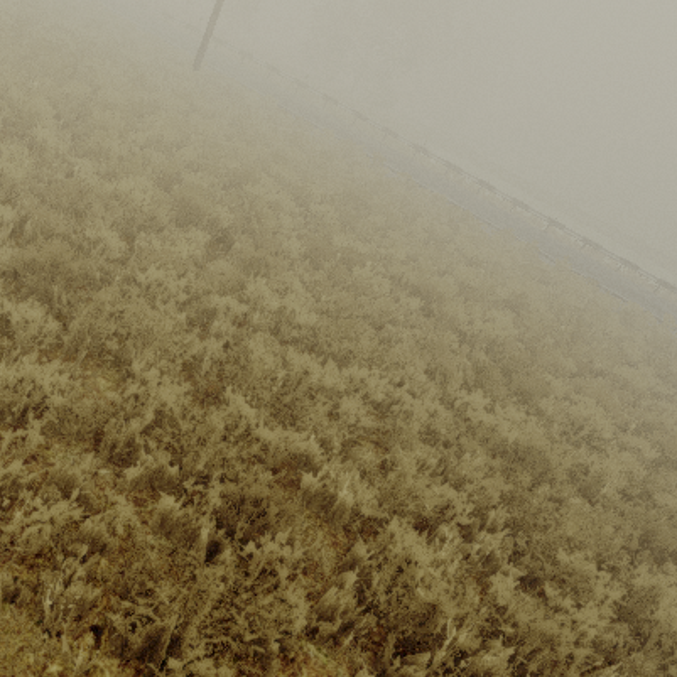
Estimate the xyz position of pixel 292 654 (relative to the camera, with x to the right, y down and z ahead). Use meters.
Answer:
(-0.34, 2.11, 3.84)

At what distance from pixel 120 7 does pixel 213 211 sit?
25.8 metres

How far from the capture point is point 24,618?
3022mm

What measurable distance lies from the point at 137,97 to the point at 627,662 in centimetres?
1311

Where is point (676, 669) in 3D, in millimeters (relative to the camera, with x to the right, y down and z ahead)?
(2825, 2787, 5332)

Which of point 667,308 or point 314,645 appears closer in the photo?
point 314,645

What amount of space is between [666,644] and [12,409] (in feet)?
19.4

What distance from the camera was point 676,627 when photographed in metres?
5.46

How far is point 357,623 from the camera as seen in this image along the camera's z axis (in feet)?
13.3

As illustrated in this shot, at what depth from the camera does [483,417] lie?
6.83 metres

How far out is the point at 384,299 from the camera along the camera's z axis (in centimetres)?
872

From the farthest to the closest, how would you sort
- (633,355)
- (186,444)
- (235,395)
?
(633,355) > (235,395) > (186,444)

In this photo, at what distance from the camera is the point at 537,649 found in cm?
471

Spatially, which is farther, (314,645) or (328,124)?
(328,124)

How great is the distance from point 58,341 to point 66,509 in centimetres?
186

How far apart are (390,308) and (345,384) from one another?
123 inches

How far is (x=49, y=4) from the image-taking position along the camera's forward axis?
17409 mm

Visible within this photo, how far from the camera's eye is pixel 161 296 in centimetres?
588

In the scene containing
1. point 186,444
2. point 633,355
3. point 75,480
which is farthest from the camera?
point 633,355

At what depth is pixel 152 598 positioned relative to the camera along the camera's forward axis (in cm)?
318

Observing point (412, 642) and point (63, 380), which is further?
point (412, 642)

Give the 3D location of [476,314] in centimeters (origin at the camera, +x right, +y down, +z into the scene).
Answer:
(265, -52, 1111)
